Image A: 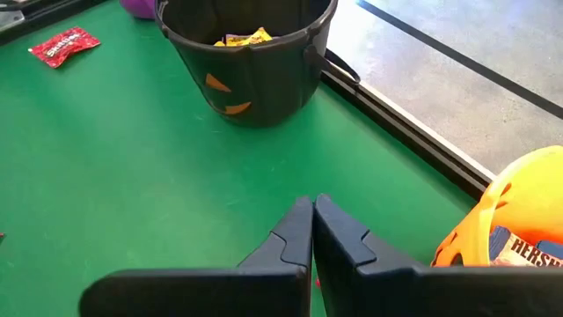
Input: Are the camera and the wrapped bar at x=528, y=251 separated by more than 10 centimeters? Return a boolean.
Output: True
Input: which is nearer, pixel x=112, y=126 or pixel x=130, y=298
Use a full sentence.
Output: In this photo, of pixel x=112, y=126 and pixel x=130, y=298, the one closer to the camera is pixel x=130, y=298.
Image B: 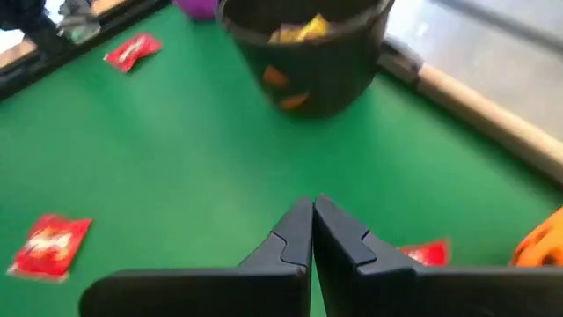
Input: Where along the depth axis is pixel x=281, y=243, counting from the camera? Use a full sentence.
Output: The camera sees pixel x=281, y=243 at a depth of 6.8 centimeters.
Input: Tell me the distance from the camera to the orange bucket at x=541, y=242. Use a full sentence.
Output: The distance from the camera to the orange bucket at x=541, y=242 is 17.7 centimeters.
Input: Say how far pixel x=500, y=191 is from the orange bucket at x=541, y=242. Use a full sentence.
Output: A straight line from pixel x=500, y=191 to the orange bucket at x=541, y=242 would be 11.1 centimeters long.
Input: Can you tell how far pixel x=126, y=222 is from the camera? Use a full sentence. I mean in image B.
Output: The depth of pixel x=126, y=222 is 33.9 centimeters.
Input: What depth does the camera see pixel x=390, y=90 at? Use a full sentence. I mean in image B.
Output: From where the picture was taken, pixel x=390, y=90 is about 36.1 centimeters away.
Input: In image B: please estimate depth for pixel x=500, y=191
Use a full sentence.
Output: The range from the camera to pixel x=500, y=191 is 27.5 centimeters.
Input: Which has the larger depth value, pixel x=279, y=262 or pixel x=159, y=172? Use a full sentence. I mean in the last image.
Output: Checking pixel x=279, y=262 against pixel x=159, y=172, the farther from the camera turns out to be pixel x=159, y=172.
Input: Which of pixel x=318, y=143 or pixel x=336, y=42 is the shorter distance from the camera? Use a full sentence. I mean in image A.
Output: Measured from the camera, the closer of pixel x=318, y=143 and pixel x=336, y=42 is pixel x=318, y=143.
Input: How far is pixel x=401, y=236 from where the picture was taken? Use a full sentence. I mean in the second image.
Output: The camera's distance to pixel x=401, y=236 comes out to 27.3 centimeters.
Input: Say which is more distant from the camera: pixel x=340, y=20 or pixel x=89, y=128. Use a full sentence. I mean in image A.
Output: Of pixel x=340, y=20 and pixel x=89, y=128, the one sitting further away is pixel x=340, y=20.
